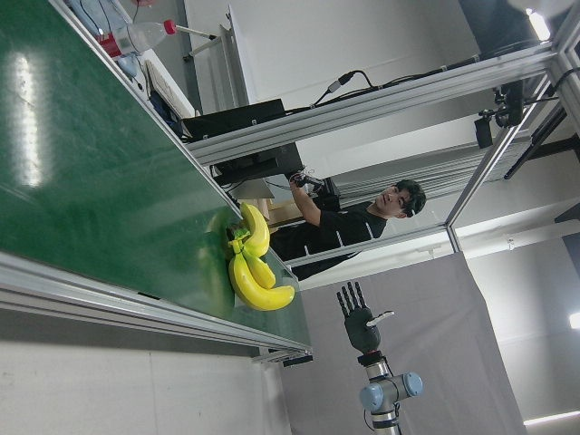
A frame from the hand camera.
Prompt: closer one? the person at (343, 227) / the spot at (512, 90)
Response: That would be the spot at (512, 90).

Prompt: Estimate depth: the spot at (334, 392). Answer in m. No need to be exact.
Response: Roughly 1.80 metres from the viewpoint.

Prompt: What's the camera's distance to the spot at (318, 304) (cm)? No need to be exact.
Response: 192 centimetres, roughly.

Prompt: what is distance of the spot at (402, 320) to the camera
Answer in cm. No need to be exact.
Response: Roughly 182 centimetres.

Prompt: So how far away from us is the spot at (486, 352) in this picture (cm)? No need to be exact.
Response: 171 centimetres from the camera.

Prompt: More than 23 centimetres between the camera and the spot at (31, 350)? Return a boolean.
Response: true

